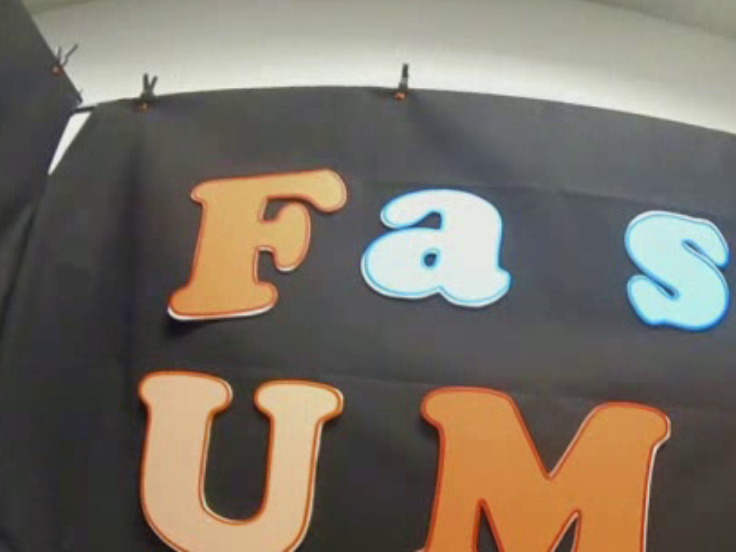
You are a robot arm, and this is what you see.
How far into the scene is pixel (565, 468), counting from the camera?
0.664 meters.
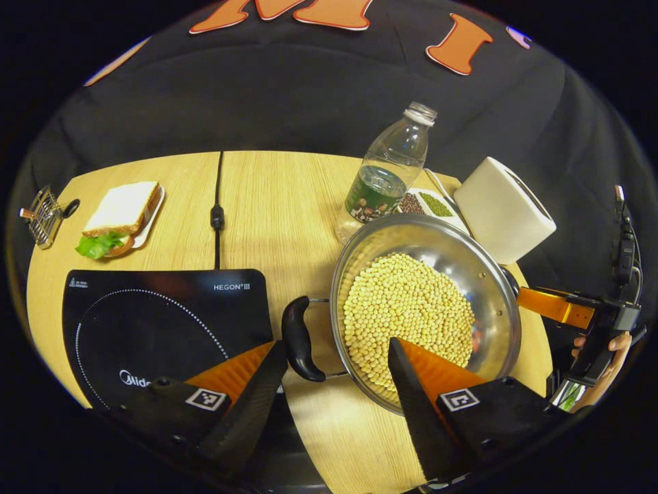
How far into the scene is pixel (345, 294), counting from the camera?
0.226 meters.
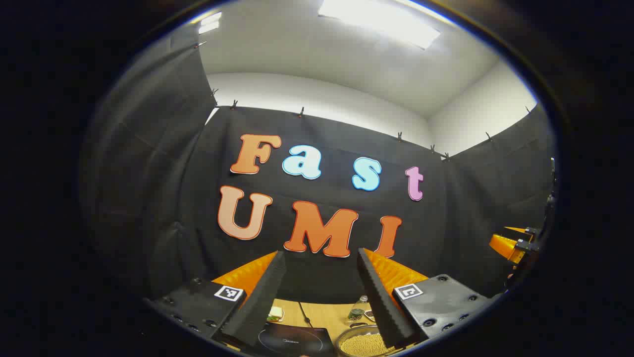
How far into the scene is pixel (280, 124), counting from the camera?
1.123 meters.
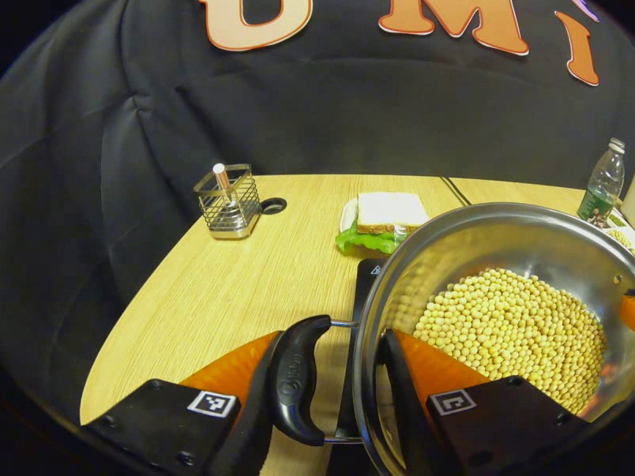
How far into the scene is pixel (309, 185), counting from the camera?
0.527 meters.
